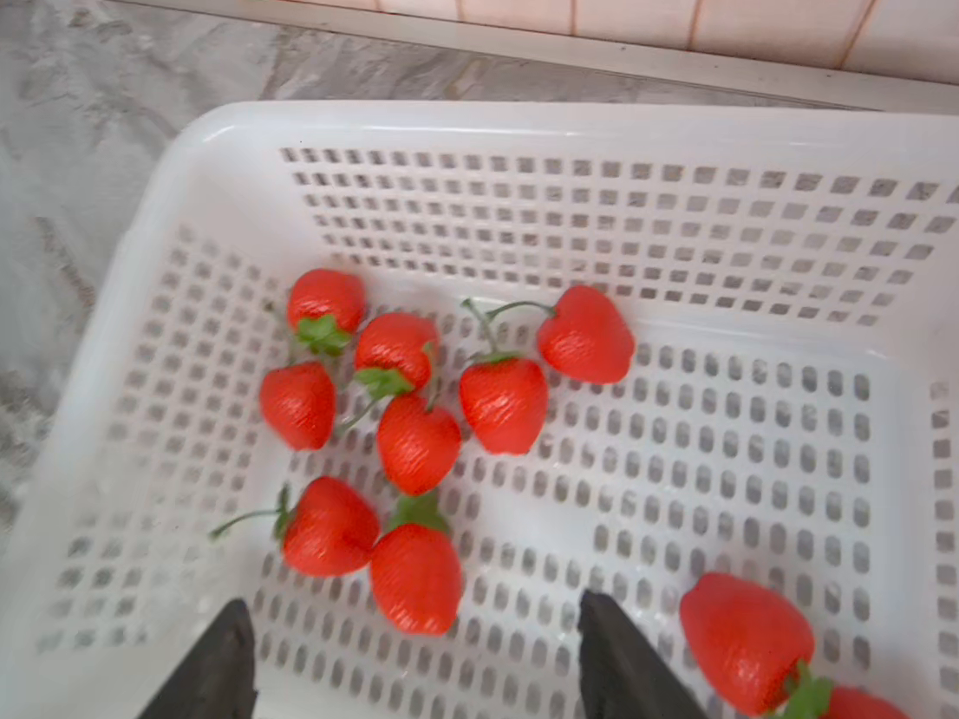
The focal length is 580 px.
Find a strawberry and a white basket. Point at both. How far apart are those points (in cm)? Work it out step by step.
Strawberry: at (413, 561), depth ~ 23.8 cm
White basket: at (944, 413), depth ~ 22.9 cm
Offset across the image ~ 21.8 cm
Depth offset = 23.8 - 22.9 = 0.9 cm
Total distance = sqrt(offset across the image**2 + depth offset**2) = sqrt(21.8**2 + 0.9**2) = 21.8 cm
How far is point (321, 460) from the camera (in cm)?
30.4
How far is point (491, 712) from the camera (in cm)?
25.1
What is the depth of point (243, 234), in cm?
27.6
